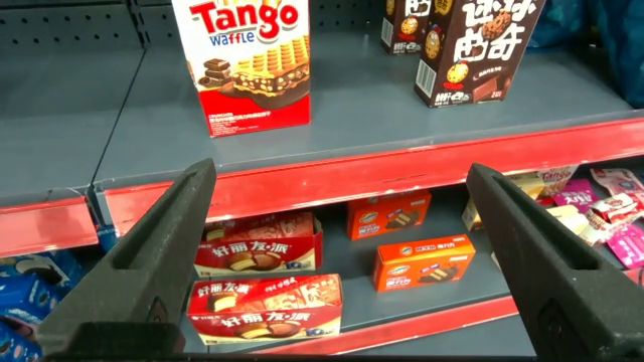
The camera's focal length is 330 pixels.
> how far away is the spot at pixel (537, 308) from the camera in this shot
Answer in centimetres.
8.3
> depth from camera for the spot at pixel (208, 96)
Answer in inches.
11.4
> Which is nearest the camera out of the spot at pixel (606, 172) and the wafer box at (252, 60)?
wafer box at (252, 60)
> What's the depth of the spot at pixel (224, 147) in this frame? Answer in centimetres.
29.9
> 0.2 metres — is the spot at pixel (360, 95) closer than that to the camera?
No.
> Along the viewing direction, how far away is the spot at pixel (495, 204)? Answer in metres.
0.104
